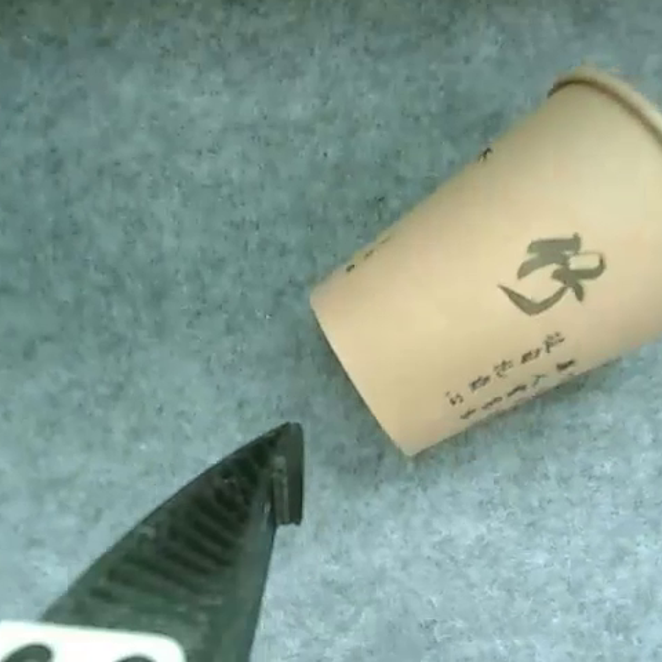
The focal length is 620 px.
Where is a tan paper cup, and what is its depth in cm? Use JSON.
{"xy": [575, 244], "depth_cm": 14.1}
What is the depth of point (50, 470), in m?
0.213
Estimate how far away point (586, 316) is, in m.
0.146
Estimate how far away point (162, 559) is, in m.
0.091
